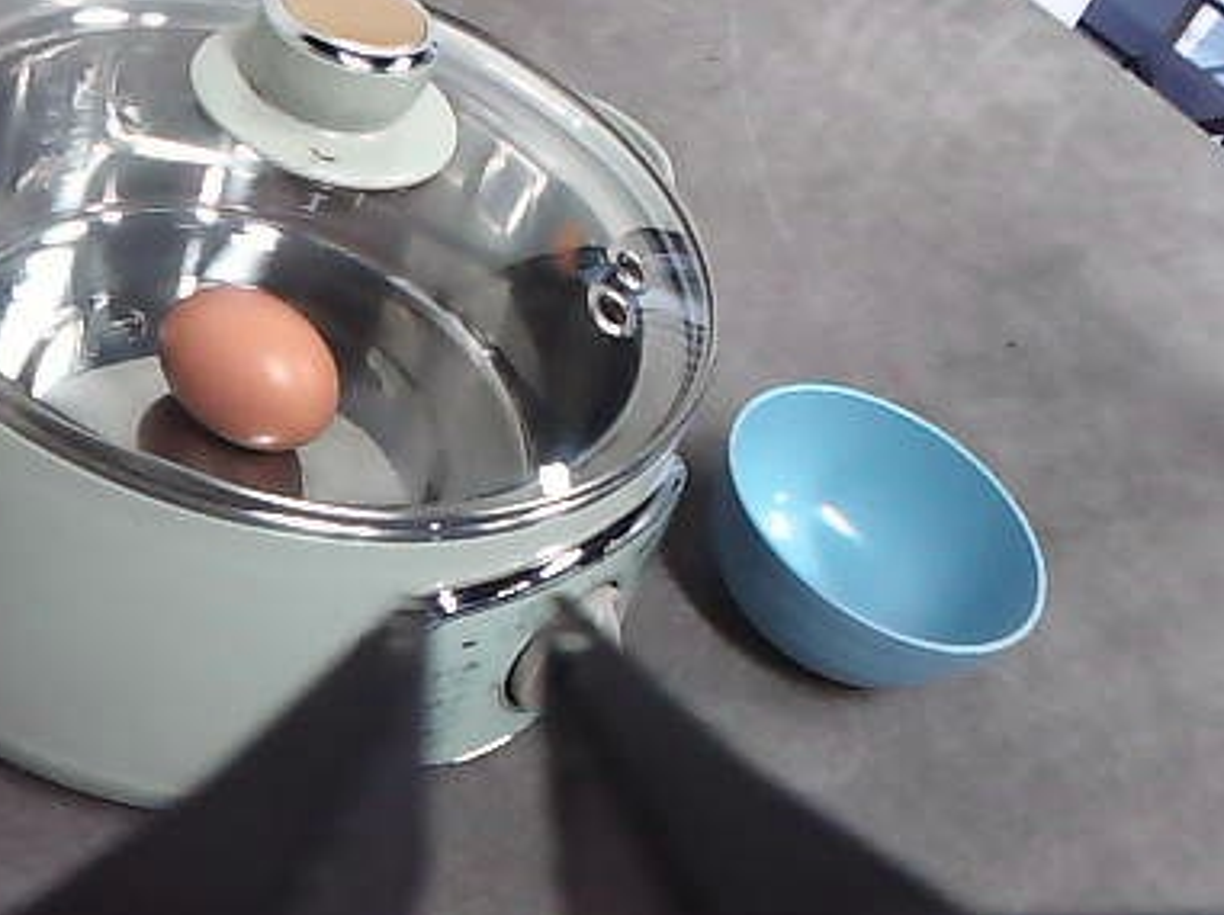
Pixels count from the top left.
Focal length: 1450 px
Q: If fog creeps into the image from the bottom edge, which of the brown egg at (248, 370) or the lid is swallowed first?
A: the brown egg
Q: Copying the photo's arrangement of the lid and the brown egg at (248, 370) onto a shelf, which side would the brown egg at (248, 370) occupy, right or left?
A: left
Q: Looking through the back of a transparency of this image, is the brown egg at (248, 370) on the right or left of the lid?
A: right
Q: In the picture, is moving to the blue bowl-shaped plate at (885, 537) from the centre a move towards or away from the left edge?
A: away from
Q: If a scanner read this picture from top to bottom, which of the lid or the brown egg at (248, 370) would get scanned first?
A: the lid
